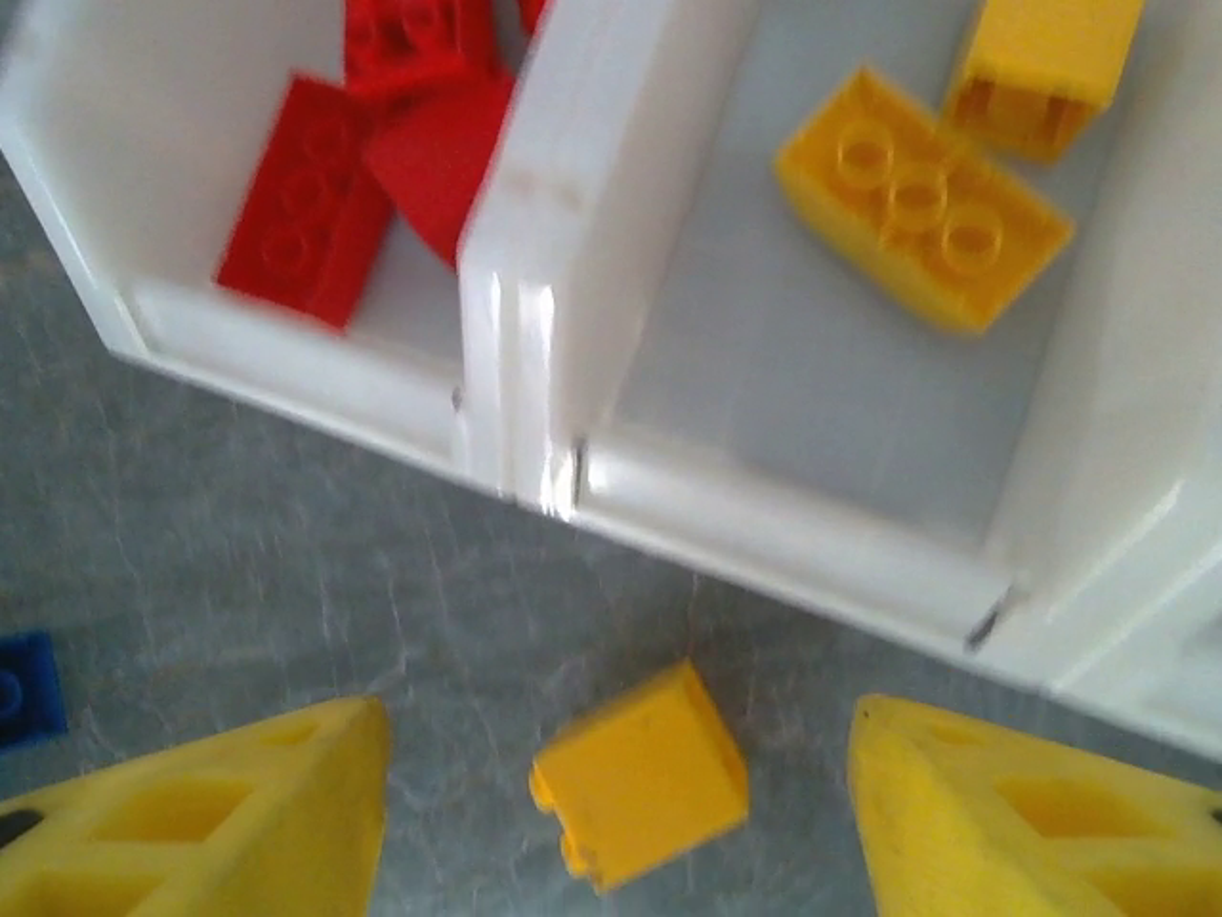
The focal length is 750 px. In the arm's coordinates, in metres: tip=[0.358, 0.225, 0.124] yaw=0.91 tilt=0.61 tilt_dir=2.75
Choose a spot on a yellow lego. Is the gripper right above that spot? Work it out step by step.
Yellow lego: at (640, 774)
Spot straight below the gripper: (696, 638)
Error right in the image ≈ -0.010 m
Error up in the image ≈ -0.027 m
Image right, in the arm's axes = (cos(yaw), sin(yaw)) = (cos(0.91), sin(0.91)) = (0.614, 0.790)
Image up, in the arm's axes = (-sin(yaw), cos(yaw)) = (-0.790, 0.614)
Move = error right × image right + error up × image up = -0.010 × (0.614, 0.790) + (-0.027) × (-0.790, 0.614) = (0.015, -0.024) m
Target = tip + move = (0.358, 0.225) + (0.015, -0.024) = (0.373, 0.201) m
Length of the move = √(0.015² + (-0.024)²) = 0.028 m
Lined up (within 0.02 m)? 0.028 ≥ 0.02, so no
